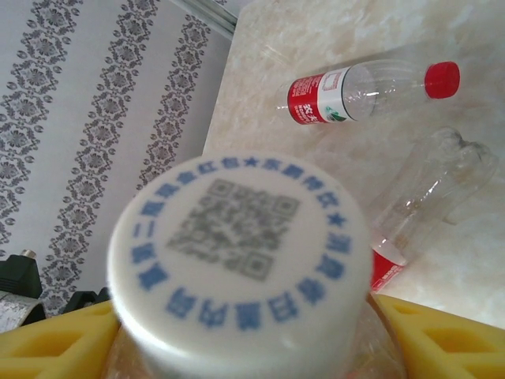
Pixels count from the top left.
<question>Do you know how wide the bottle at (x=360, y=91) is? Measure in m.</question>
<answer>For the bottle at (x=360, y=91), the width is 0.061 m.</answer>
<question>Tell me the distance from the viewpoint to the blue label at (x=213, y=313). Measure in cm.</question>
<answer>The range from the camera to the blue label at (x=213, y=313) is 5.1 cm.</answer>
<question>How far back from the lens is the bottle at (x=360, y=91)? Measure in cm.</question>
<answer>Measured from the camera, the bottle at (x=360, y=91) is 33.6 cm away.</answer>
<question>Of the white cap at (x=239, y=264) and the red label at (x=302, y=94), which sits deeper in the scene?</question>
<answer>Between the white cap at (x=239, y=264) and the red label at (x=302, y=94), the object deeper in the scene is the red label.</answer>
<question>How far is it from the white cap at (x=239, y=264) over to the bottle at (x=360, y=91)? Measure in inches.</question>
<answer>The distance separating the white cap at (x=239, y=264) and the bottle at (x=360, y=91) is roughly 12.9 in.</answer>
